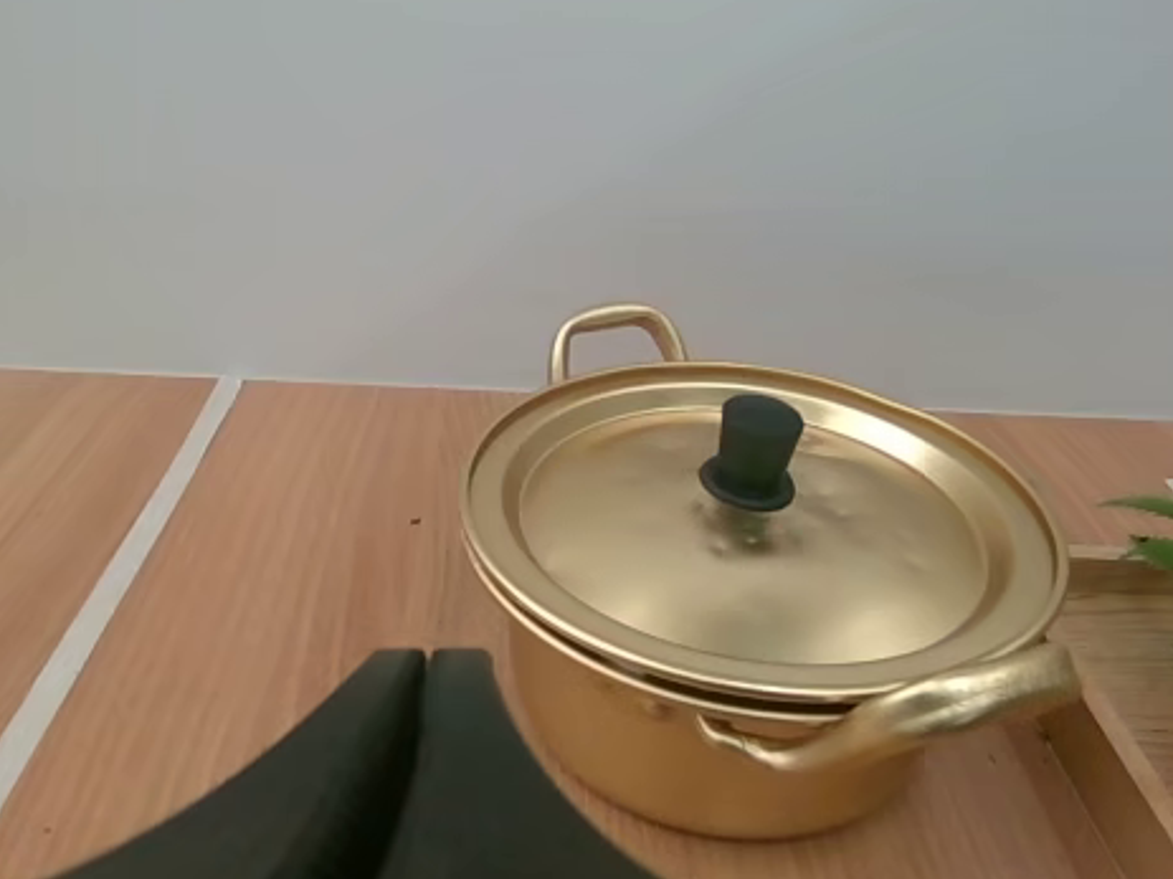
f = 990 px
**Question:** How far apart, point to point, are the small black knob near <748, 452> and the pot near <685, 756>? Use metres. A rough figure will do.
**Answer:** roughly 0.08 m

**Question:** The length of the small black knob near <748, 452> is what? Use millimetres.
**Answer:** close to 32 mm

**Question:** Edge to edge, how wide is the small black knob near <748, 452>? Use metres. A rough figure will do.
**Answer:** 0.02 m or so.

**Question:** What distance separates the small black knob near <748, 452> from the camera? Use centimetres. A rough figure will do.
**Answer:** Looks like 27 cm.

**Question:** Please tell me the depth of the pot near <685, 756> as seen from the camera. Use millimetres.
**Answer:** Roughly 246 mm from the viewpoint.

